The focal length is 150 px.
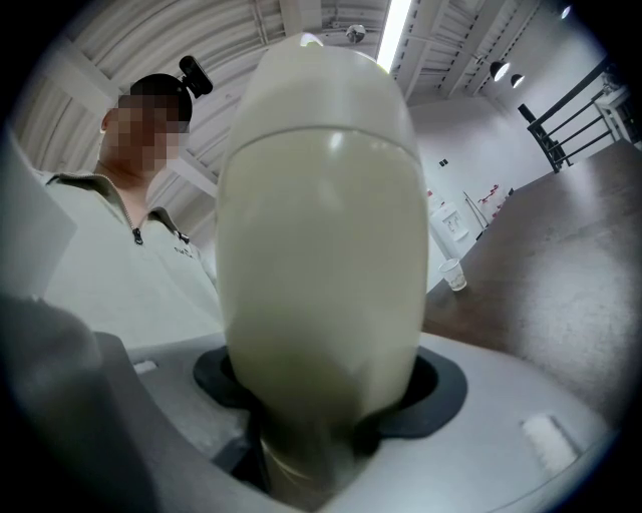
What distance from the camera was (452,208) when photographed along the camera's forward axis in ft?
4.541

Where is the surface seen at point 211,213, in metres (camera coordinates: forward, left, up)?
(1.768, 1.538, 0.554)

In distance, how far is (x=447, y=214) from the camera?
1403mm

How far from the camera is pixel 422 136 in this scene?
5.797 ft

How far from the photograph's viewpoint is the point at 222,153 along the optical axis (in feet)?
4.876

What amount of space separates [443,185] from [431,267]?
127.6 cm

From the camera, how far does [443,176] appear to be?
1717 millimetres

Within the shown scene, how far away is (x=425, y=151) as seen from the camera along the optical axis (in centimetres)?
175.2

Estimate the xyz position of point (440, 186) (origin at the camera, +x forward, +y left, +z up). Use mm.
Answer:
(1713, -1651, 949)

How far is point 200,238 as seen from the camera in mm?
1772

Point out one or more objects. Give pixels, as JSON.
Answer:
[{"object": "bottle", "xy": [321, 301]}]

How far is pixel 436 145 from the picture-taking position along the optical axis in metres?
1.745
